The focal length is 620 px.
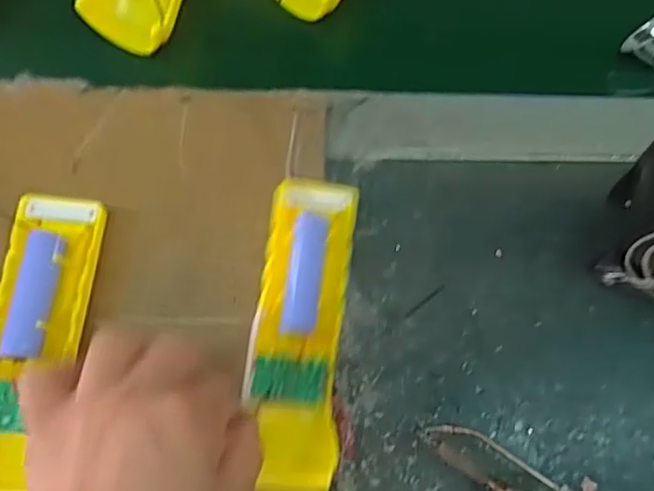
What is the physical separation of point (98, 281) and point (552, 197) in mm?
259

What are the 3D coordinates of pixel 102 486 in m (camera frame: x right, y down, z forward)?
(-0.077, 0.086, 0.232)

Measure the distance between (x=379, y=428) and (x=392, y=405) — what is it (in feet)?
0.047

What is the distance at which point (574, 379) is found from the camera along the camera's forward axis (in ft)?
1.102

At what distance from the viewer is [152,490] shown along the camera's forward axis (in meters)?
0.231

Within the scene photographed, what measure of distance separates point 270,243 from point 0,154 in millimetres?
160

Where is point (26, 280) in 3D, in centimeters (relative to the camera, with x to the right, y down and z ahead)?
(-14.5, 2.1, 34.9)

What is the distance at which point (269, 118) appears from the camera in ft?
1.267

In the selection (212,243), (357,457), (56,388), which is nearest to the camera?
(56,388)

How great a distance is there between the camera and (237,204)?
37.8 centimetres

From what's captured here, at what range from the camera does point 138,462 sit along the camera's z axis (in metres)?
0.234

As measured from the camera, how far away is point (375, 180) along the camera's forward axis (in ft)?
1.243

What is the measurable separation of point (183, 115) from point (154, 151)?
0.027 meters

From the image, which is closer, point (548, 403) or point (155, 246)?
point (548, 403)

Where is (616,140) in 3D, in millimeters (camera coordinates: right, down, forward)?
(173, -64, 357)

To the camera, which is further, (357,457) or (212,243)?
(212,243)

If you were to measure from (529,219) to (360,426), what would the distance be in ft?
0.513

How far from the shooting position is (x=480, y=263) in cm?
35.9

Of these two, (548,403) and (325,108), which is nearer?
(548,403)

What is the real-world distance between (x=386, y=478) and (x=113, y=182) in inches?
8.87

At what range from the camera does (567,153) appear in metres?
0.364

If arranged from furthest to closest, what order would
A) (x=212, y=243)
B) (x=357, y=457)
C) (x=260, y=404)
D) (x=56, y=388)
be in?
1. (x=212, y=243)
2. (x=357, y=457)
3. (x=260, y=404)
4. (x=56, y=388)

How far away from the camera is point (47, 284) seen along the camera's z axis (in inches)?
13.86
